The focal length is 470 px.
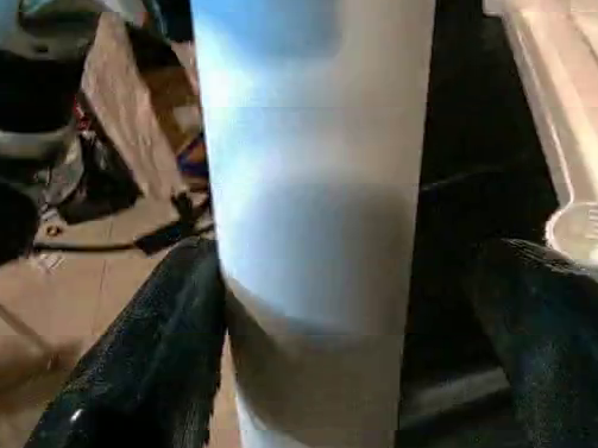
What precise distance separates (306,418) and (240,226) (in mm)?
45

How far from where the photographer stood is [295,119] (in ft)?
0.233

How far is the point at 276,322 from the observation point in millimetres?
88

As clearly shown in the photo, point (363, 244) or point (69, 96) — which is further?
point (69, 96)

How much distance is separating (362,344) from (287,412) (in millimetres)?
24

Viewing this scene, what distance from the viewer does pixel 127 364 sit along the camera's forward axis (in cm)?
6.4

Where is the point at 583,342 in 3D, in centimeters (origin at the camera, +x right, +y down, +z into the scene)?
(4.2, 1.7, 6.6)

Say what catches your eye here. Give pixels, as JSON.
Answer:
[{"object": "empty corner socket", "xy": [595, 235]}]

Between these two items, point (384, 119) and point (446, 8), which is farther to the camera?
point (446, 8)

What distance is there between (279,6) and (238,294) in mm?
51

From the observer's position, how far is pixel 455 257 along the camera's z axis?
0.361 m

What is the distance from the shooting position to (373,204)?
0.252 ft

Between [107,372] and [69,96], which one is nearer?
[107,372]

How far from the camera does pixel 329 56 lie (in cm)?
6.6

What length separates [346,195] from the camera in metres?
0.075

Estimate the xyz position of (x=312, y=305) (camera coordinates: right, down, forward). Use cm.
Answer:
(0.2, 1.5, 8.4)

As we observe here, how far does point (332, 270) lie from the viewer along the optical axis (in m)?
0.080
